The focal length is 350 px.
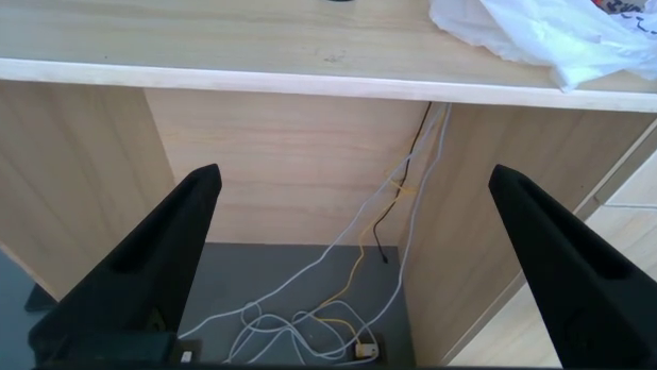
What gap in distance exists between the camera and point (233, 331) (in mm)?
1118

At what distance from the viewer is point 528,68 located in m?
0.344

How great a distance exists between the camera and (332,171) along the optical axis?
1065mm

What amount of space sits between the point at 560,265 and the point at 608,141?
0.439 meters

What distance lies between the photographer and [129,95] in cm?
81.7

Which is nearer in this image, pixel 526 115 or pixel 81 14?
pixel 81 14

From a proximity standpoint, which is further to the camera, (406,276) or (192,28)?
(406,276)

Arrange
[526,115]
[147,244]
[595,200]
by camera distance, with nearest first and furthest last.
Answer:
[147,244] → [595,200] → [526,115]

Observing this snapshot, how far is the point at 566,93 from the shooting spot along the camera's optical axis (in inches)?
12.50

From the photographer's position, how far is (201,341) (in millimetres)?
1092

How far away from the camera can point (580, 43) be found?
0.293 metres

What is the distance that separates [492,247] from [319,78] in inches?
20.77

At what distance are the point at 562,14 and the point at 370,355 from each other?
1025 millimetres

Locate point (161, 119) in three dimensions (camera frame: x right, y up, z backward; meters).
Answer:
(-0.429, 0.167, -0.934)

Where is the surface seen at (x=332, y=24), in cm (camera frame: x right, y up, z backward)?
(0.5, 17.5, -39.7)

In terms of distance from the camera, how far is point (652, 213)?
45.1cm

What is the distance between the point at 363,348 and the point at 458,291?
42.3 centimetres

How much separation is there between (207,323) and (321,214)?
49.7 centimetres

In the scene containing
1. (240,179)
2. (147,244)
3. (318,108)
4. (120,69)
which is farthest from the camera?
(240,179)

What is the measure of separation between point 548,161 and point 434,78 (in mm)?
318

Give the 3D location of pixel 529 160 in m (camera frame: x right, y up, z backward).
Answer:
(0.326, 0.040, -0.575)

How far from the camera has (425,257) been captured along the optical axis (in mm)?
1021
